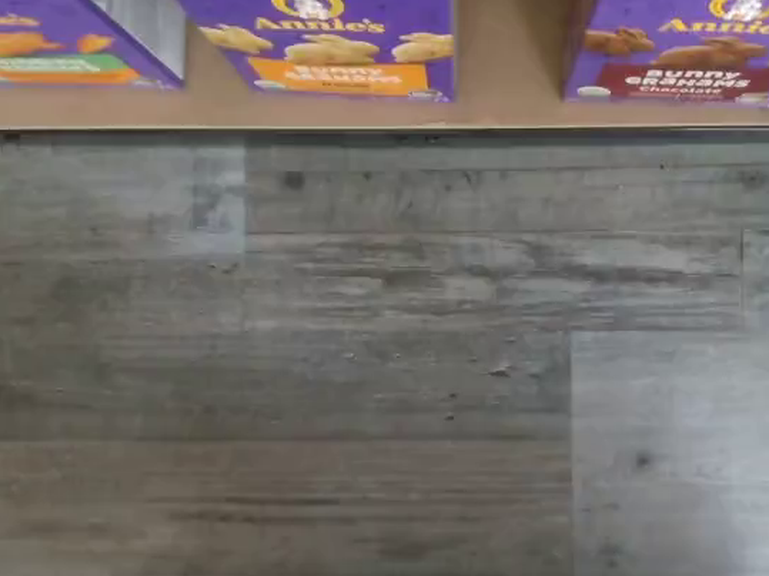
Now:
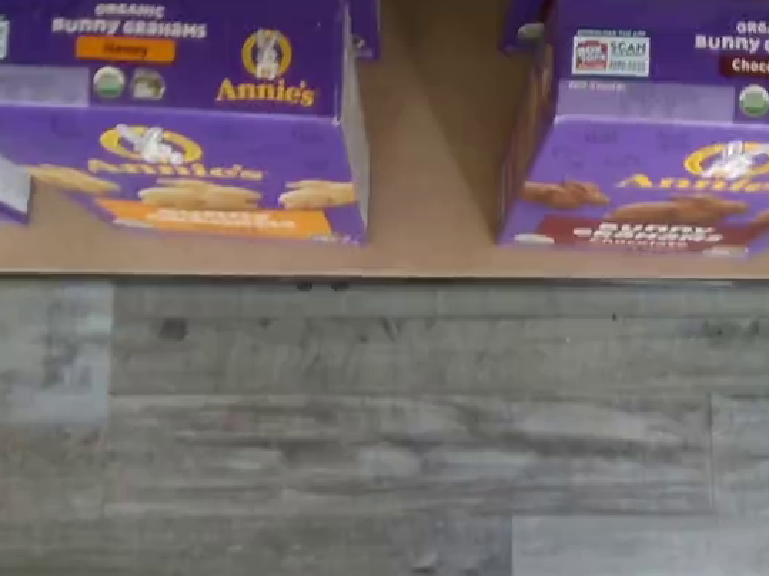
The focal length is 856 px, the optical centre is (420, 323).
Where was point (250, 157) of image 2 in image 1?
[378, 11]
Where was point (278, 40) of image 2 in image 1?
out of view
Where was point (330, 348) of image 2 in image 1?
[421, 196]
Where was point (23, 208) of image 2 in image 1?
[180, 75]
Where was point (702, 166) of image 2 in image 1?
[723, 9]
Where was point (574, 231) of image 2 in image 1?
[626, 80]
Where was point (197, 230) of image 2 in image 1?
[320, 88]
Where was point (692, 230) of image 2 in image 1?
[723, 75]
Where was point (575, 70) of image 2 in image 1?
out of view
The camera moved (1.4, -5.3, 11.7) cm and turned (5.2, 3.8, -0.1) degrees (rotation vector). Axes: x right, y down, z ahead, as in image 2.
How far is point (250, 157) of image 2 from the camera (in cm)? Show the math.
In image 1: (378, 11)
Lens distortion: small
With the camera's turn undone = (378, 11) rotated by (-5.2, -3.8, 0.1) degrees = (323, 95)
Parallax in x = 323 - 250 = 73 px
Pixels from centre = 323 - 420 = -97 px
Depth = (focal length * move right - pixels from centre * move ahead) / parallax = (856 * 1.4 - (-97) * 11.7) / 73 = (1198.4 - (-1134.9)) / 73 = 2333.3 / 73 = 32.0 cm
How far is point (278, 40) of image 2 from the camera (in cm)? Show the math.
In image 1: out of view, so can't triangulate
Depth ~ 28.0 cm
